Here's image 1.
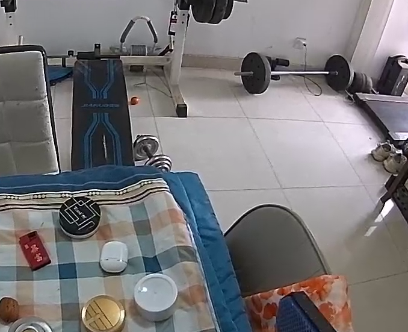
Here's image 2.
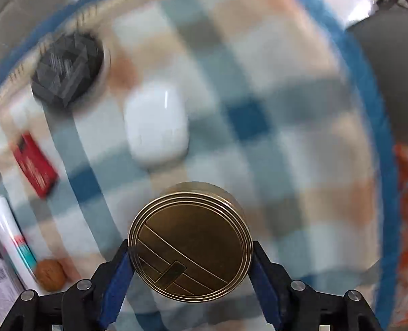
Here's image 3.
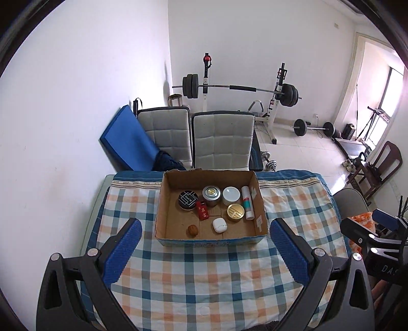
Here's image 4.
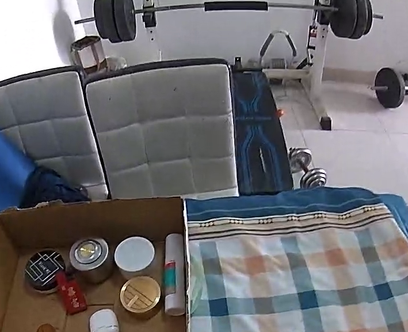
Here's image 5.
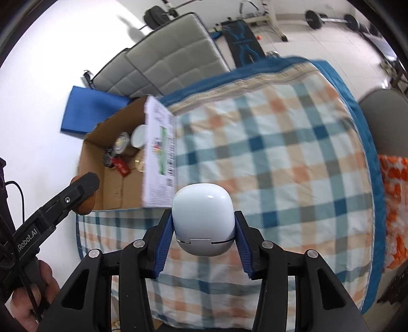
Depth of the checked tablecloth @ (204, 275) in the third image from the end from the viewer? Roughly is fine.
0.4 m.
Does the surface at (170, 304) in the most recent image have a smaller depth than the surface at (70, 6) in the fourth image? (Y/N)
Y.
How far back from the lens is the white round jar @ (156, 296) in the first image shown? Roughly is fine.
0.5 m.
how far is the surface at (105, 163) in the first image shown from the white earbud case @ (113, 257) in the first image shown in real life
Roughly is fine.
1.1 m.
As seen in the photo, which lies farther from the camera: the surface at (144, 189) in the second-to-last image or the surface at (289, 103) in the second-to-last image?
The surface at (289, 103) in the second-to-last image.
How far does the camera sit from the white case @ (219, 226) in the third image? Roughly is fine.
0.5 m.
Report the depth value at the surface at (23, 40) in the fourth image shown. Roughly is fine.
1.3 m.
